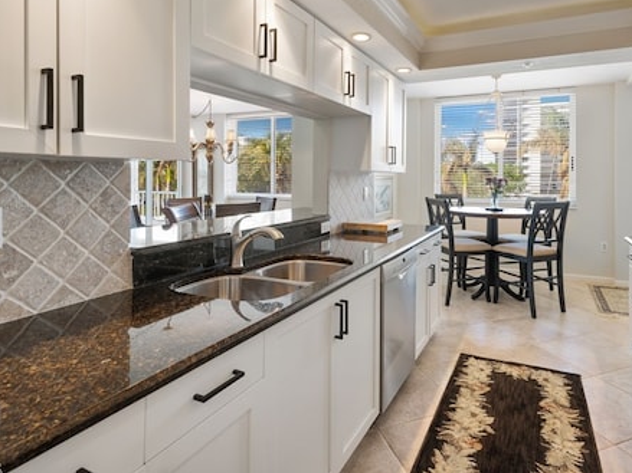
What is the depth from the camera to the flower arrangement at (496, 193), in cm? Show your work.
Edge pixels: (500, 177), (493, 209)
Physical size across the line of sight ≈ 37.7 cm
Size in the image = √((500 − 493)² + (209 − 177)²) = 33 px
Focal length ≈ 420 px
Distance = focal length × physical size ÷ size in the image = 420 × 37.7 ÷ 33 = 479.8 cm
